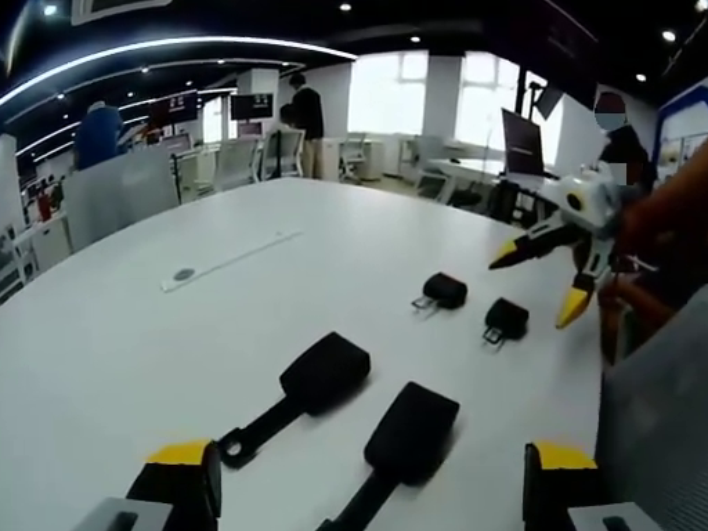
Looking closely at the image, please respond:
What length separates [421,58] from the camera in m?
4.157

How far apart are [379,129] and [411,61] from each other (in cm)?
148.7

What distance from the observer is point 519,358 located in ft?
0.909

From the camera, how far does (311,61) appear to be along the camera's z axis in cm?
518.8

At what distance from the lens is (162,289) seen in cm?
39.6

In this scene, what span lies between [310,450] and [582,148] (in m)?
4.858

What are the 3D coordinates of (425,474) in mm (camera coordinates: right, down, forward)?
(52, 153, 171)

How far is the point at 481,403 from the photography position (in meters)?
0.229

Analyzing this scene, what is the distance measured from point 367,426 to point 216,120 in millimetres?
7356

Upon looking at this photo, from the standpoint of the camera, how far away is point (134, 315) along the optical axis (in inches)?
13.18

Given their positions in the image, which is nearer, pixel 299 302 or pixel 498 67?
pixel 299 302

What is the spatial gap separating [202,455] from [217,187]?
2.390m

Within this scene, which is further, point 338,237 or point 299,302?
point 338,237

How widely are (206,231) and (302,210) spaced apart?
0.244 metres

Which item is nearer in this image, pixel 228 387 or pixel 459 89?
pixel 228 387

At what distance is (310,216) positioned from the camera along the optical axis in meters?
0.690

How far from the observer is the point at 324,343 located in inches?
10.21

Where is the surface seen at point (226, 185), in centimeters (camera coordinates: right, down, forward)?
(-103.4, -66.8, 216.3)

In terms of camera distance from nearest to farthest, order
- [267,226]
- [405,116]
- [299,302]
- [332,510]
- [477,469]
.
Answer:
[332,510] → [477,469] → [299,302] → [267,226] → [405,116]

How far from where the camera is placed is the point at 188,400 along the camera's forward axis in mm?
224

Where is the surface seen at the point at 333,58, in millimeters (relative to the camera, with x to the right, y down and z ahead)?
(-470, -4384, 5034)

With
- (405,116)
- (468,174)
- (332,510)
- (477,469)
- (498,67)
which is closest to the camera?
(332,510)

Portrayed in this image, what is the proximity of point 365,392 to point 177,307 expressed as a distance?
28.8 cm
